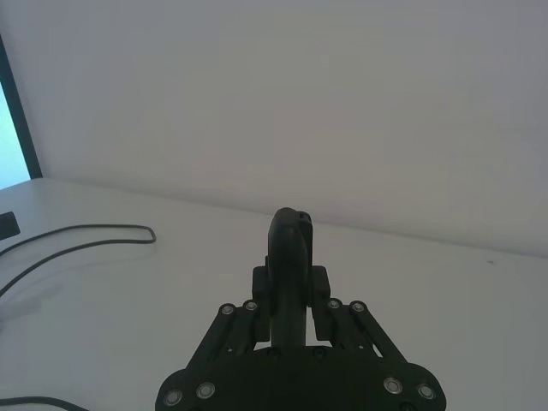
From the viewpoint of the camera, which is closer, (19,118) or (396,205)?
(396,205)

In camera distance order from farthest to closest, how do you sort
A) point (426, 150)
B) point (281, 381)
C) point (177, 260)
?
point (426, 150)
point (177, 260)
point (281, 381)

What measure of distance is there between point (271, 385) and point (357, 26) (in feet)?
1.644

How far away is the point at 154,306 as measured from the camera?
1.265 ft

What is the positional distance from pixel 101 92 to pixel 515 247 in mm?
788

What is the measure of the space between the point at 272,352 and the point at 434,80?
485 millimetres

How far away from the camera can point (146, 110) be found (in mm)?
638

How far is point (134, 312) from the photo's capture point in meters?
0.376

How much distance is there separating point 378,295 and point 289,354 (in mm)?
335

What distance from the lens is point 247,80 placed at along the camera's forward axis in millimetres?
556

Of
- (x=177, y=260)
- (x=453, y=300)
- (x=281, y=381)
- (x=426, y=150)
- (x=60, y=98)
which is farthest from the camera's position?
(x=60, y=98)

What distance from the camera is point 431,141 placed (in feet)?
1.678

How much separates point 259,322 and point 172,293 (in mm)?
292

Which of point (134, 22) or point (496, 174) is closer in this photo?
point (496, 174)

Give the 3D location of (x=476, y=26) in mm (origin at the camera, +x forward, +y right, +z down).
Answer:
(437, 263, -235)

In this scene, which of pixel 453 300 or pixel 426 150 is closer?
pixel 453 300

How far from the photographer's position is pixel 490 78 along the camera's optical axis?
17.91 inches

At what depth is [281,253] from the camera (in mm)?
152

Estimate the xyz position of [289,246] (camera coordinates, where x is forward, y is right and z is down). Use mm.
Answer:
(152, 6, 18)

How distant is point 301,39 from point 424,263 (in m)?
0.379

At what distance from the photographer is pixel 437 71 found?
47.1 cm

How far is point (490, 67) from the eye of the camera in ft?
1.476

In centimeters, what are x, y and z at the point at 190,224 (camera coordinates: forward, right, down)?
(57.1, -14.4, 3.3)
